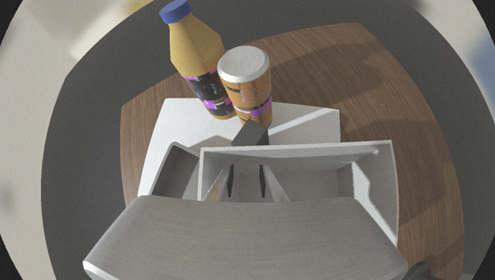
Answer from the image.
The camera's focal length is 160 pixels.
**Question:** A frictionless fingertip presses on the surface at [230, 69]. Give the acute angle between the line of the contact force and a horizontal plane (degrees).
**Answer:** 90

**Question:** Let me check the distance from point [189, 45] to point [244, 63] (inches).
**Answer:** 2.3

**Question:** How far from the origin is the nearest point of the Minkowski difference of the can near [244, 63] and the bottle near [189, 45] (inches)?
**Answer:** 0.3

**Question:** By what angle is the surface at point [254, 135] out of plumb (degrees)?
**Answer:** 90

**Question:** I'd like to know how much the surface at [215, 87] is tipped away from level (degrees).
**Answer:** 90

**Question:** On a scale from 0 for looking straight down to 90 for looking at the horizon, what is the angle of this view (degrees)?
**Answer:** 21

